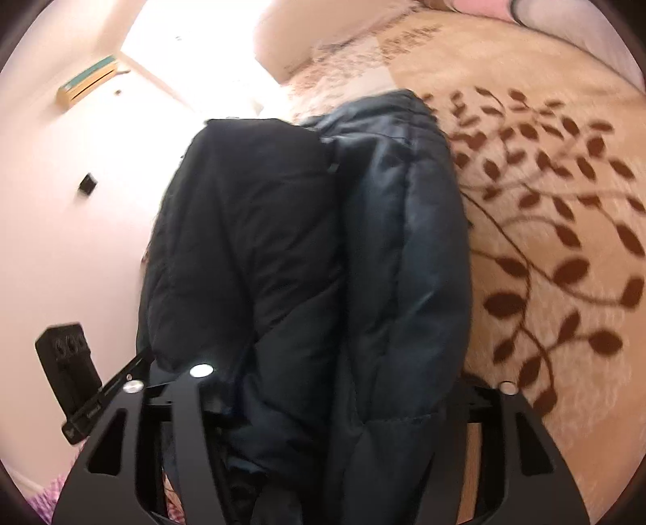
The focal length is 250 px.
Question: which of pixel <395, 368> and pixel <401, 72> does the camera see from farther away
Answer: pixel <401, 72>

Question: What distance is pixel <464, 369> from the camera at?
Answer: ~0.108 m

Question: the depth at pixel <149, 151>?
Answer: ~1.654 m

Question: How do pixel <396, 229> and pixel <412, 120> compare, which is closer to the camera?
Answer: pixel <396, 229>

